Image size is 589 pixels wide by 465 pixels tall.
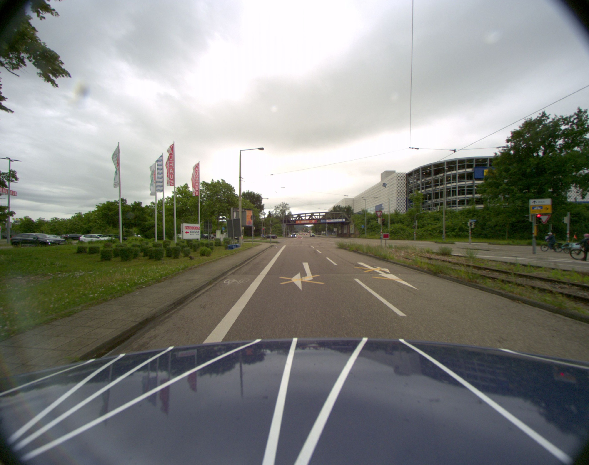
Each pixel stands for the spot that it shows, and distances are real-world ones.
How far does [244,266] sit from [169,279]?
4.00 metres

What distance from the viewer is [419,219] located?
50765 mm

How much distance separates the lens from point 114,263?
10694mm

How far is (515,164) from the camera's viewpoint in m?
42.1

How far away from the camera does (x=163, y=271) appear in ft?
24.7

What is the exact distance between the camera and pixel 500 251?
61.9 ft

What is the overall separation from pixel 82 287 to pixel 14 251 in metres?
16.4

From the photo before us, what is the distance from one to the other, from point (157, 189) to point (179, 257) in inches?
775

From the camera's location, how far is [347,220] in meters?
67.4

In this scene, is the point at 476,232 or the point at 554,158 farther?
the point at 476,232

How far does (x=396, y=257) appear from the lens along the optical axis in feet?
43.1

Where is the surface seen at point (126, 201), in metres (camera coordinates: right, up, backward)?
(-28.10, 5.51, -34.40)

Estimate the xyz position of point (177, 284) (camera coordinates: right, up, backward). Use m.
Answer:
(-3.68, -1.55, -6.43)

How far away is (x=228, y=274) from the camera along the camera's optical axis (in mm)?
8323

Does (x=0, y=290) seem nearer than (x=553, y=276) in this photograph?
Yes

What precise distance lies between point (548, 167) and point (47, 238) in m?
68.5

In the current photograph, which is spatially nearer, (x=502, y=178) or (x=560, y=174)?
(x=560, y=174)

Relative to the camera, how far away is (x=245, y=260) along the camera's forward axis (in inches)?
463

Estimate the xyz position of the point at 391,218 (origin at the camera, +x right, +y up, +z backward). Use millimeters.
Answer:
(24141, 4200, -52080)

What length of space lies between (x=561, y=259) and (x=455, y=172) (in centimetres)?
7933

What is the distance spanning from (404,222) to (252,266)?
2024 inches

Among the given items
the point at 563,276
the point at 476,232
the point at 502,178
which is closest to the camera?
the point at 563,276

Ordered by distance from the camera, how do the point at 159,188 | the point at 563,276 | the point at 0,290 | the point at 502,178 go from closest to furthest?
the point at 0,290 → the point at 563,276 → the point at 159,188 → the point at 502,178
